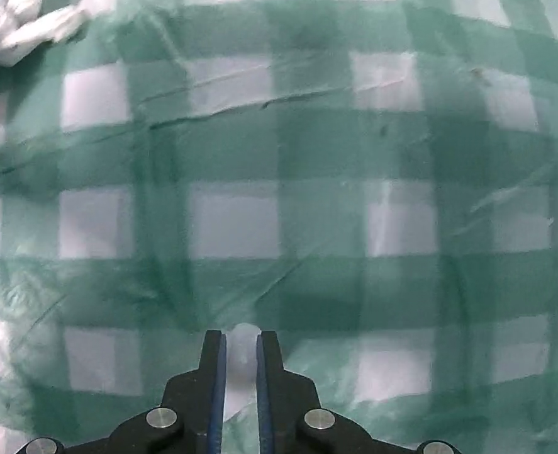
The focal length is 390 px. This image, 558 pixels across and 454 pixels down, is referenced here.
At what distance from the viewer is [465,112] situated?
0.15 meters

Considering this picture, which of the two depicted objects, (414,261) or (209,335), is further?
(414,261)

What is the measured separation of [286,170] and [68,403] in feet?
0.44

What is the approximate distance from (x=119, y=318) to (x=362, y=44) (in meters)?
0.15

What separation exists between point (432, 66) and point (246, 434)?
169mm

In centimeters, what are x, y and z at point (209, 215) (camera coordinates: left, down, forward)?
(2.6, -0.4, 14.1)

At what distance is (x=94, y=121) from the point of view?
14.2cm

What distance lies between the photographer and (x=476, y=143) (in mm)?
145

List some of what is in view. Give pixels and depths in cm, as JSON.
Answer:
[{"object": "small white foam roll", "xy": [242, 374], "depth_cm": 13.8}, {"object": "green checked tablecloth", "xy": [319, 154], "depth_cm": 14.4}]

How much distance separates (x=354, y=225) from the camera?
0.468ft

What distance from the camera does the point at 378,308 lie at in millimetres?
141

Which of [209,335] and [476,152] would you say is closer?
[209,335]

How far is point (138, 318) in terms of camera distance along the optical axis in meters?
0.14

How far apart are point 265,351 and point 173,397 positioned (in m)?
0.03

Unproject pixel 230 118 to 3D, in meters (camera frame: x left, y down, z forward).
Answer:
(0.018, -0.042, 0.143)

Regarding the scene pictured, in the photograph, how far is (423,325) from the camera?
0.464 feet

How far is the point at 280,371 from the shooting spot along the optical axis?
3.78 inches
